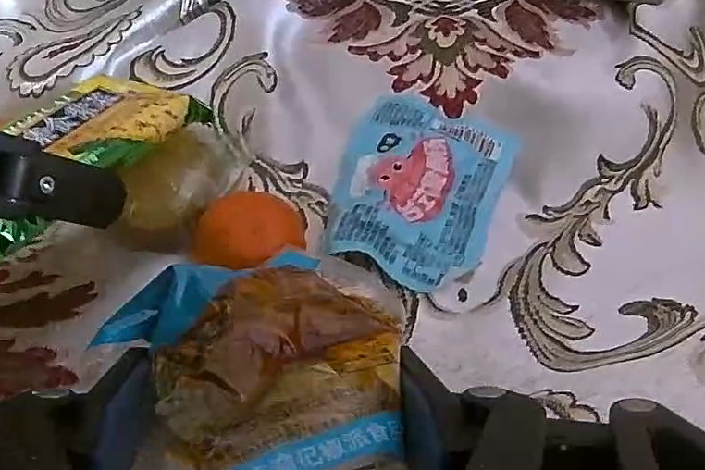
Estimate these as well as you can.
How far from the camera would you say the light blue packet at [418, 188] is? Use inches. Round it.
Approx. 10 inches

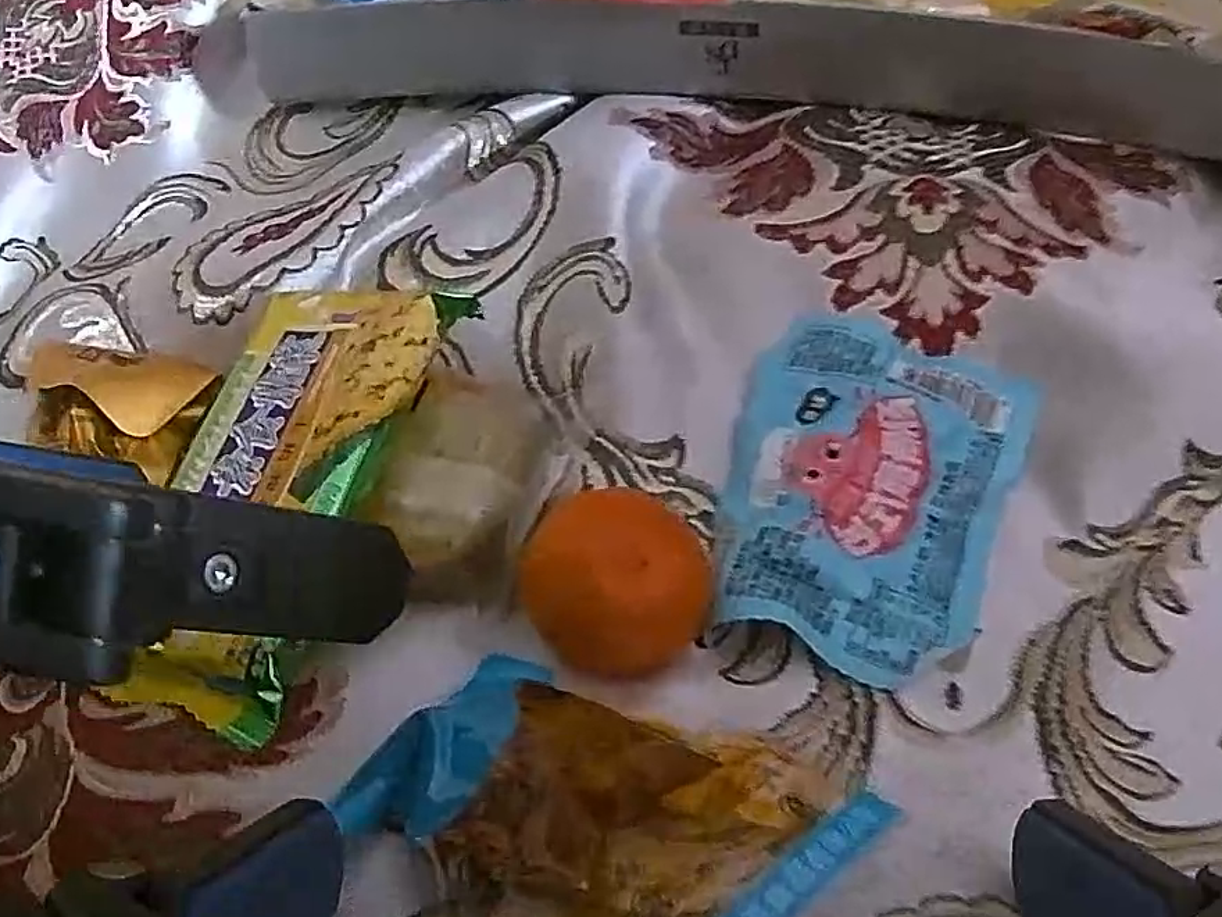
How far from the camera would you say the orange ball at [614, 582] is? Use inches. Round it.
Approx. 8 inches

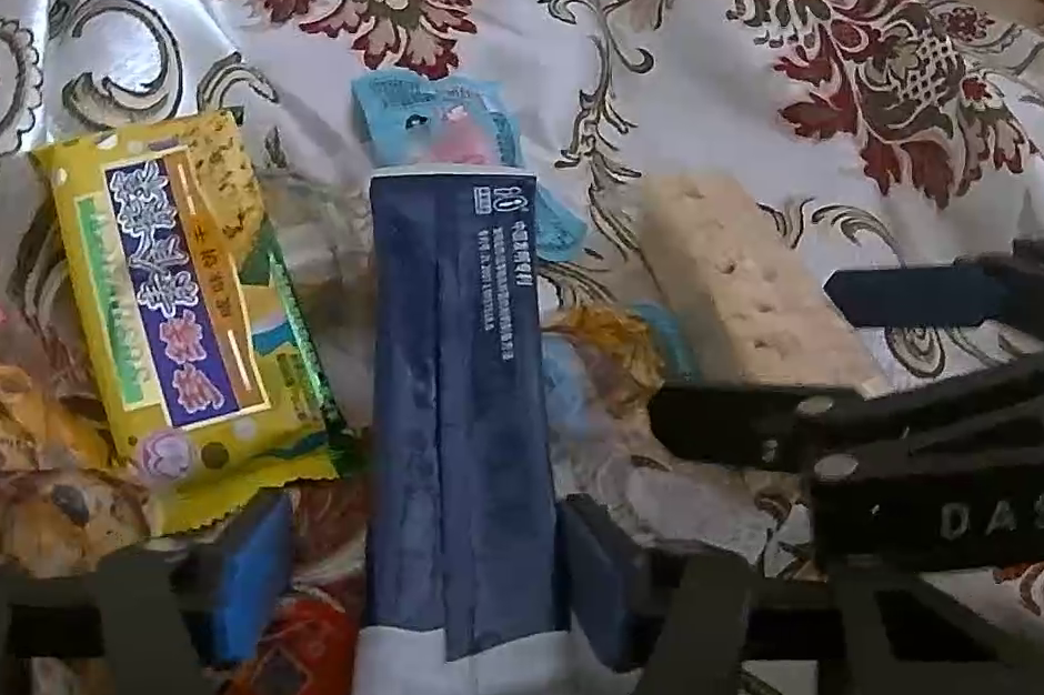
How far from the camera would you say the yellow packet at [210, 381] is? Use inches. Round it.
Approx. 7 inches

